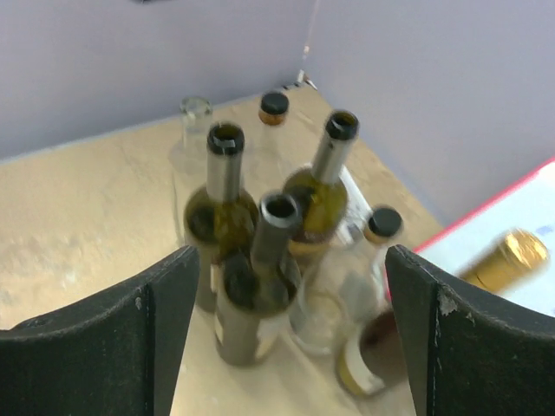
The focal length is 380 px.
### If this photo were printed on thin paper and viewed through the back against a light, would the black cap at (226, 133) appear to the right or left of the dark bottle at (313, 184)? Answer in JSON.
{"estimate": "right"}

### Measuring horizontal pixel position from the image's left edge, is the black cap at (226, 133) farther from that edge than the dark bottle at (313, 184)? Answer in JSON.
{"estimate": "no"}

